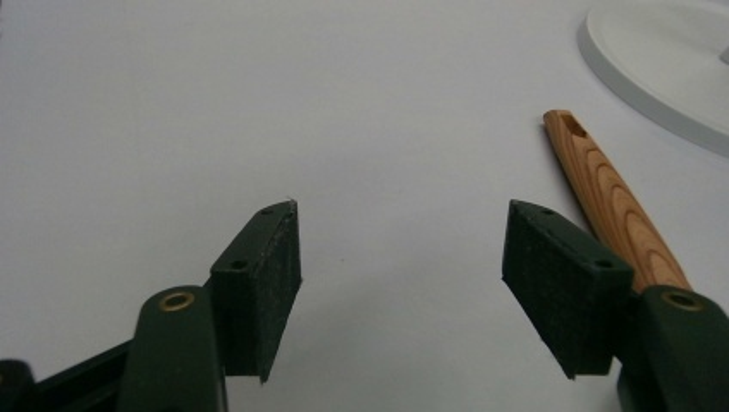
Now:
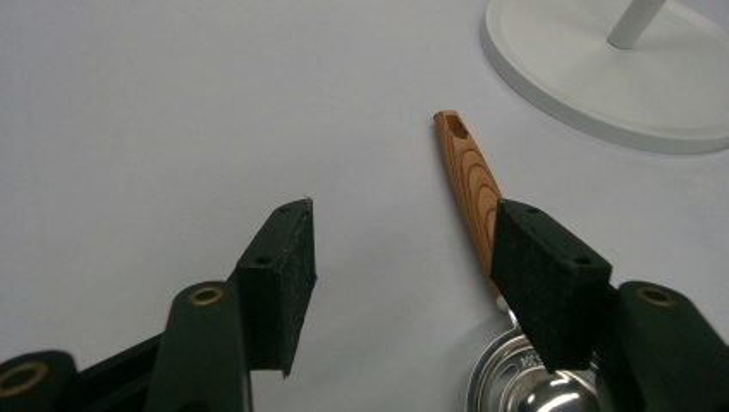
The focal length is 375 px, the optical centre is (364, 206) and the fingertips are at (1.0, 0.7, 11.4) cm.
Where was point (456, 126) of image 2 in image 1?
[573, 125]
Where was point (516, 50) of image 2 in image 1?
[622, 59]
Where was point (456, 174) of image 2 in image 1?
[580, 173]
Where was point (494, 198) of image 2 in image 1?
[630, 199]
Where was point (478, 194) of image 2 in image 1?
[612, 195]
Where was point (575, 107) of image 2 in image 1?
[696, 119]
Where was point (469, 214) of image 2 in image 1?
[601, 214]
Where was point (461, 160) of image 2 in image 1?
[586, 159]
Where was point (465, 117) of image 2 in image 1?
[579, 117]
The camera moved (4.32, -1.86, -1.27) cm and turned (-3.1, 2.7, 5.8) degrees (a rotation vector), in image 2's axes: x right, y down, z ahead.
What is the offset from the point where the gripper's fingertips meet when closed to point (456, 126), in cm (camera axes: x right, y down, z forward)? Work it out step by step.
In image 1: (573, 125)
Lens distortion: small
With the camera's turn undone = (573, 125) rotated by (3.1, -2.7, -5.8) degrees = (543, 86)
Parallax in x = 543 - 456 = 87 px
Pixels from centre = 543 - 364 = 179 px
Depth = (focal length × move right - pixels from centre × move ahead) / parallax = (375 × 4.32 - 179 × (-1.27)) / 87 = (1620 - (-227.33)) / 87 = 1847.33 / 87 = 21.2 cm
Right of the camera = (x - centre x) × depth / focal length = (456 - 364) × 21.2 / 375 = 5.2 cm
Down from the camera = (y - centre y) × depth / focal length = (126 - 206) × 21.2 / 375 = -4.5 cm
From the fingertips = (right, down, depth) - fingertips = (5.2, -4.5, 21.2) - (1.0, 0.7, 11.4) = (4.2, -5.2, 9.8) cm
Between the fingers? no
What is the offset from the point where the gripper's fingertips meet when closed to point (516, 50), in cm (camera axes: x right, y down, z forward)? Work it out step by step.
In image 1: (622, 59)
Lens distortion: small
With the camera's turn undone = (622, 59) rotated by (3.1, -2.7, -5.8) degrees = (586, 15)
Parallax in x = 586 - 516 = 70 px
Pixels from centre = 586 - 364 = 222 px
Depth = (focal length × move right - pixels from centre × move ahead) / parallax = (375 × 4.32 - 222 × (-1.27)) / 70 = (1620 - (-281.94)) / 70 = 1901.94 / 70 = 27.2 cm
Right of the camera ≈ 11.1 cm
Down from the camera ≈ -11.4 cm
From the fingertips = (right, down, depth) - fingertips = (11.1, -11.4, 27.2) - (1.0, 0.7, 11.4) = (10.1, -12.1, 15.8) cm
Between the fingers? no
